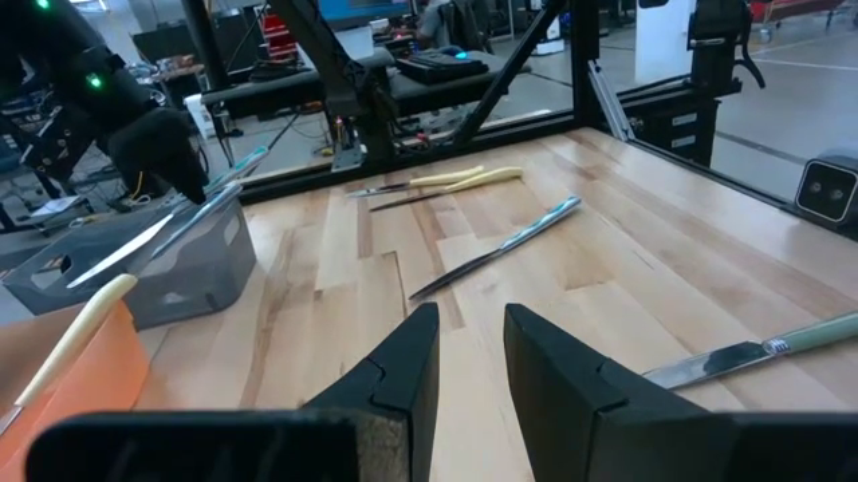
Operator: With x increasing rightward, is the step dx from the orange bin at pixel (97, 386) to the image centre positive?
Robot: Yes.
Operator: Should someone behind the camera, looking the same way, grab the orange bin at pixel (97, 386) with their left or right hand if they want to reach across their body?
Robot: Right.
